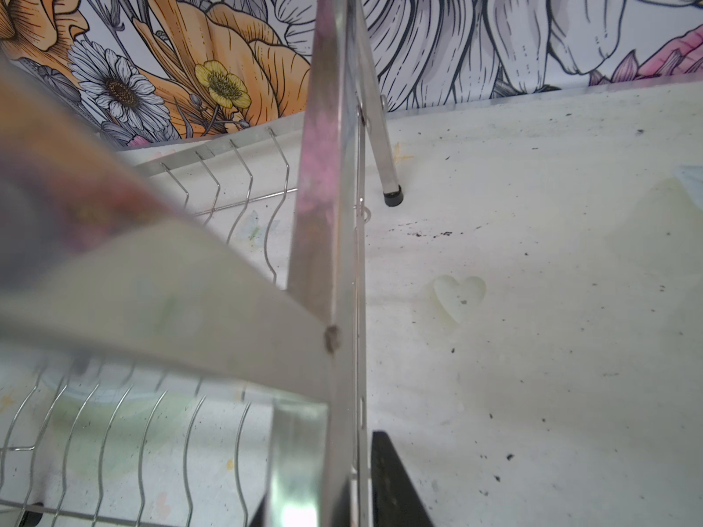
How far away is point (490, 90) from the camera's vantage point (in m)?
0.295

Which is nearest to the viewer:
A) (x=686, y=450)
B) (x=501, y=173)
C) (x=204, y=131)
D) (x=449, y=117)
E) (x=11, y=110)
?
(x=11, y=110)

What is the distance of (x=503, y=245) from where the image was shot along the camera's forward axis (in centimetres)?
21.4

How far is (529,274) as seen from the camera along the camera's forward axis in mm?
200

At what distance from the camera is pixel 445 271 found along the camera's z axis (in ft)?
0.712

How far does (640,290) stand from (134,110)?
0.584 m

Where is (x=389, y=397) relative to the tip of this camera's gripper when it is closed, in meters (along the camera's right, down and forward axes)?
(0.029, 0.027, 0.099)

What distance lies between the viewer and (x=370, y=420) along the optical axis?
0.187 m

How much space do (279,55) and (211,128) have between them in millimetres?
169

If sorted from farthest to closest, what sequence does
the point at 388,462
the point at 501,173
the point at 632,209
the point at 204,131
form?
1. the point at 204,131
2. the point at 501,173
3. the point at 632,209
4. the point at 388,462

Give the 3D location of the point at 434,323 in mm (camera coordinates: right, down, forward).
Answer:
(56, 39, 203)

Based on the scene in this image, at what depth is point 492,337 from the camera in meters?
0.189

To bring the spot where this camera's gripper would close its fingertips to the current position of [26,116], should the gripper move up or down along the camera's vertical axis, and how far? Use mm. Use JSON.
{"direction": "up", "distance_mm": 69}

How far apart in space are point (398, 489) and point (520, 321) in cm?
15.8

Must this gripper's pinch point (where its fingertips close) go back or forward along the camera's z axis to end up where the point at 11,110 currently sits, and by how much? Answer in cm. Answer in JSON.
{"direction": "back", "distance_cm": 6.3}

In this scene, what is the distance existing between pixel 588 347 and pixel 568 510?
0.080 m

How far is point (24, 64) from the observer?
1.297 feet

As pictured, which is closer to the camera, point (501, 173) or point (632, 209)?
point (632, 209)

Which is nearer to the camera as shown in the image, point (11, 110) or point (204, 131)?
point (11, 110)

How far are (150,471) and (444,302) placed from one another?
253 mm

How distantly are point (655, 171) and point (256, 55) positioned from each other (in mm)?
350

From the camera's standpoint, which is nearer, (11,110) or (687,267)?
(11,110)

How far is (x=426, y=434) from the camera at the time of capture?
0.575ft

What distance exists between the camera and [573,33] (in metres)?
0.246

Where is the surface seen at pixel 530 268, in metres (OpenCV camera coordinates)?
(0.118, 0.004, 0.202)

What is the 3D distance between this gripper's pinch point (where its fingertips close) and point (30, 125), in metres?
0.096

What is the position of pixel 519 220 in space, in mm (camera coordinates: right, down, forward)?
(120, -28, 219)
